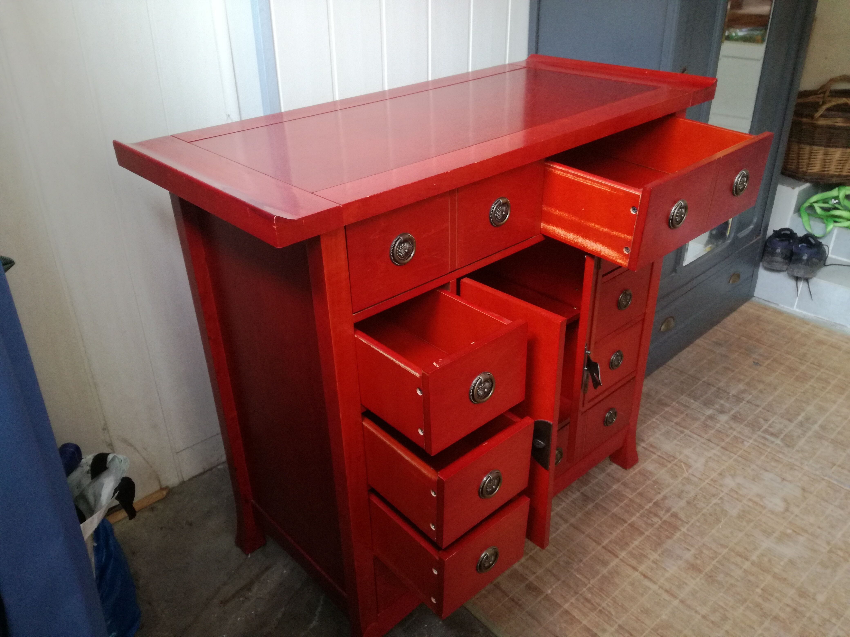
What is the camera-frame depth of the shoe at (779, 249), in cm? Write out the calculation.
Edge pixels: (785, 227), (771, 270)
True size across the view ≈ 18.2 cm
Apparent size = √((785 − 771)² + (270 − 227)²) = 45 px
Focal length ≈ 660 px
Depth = focal length × true size ÷ apparent size = 660 × 18.2 ÷ 45 = 266.9 cm
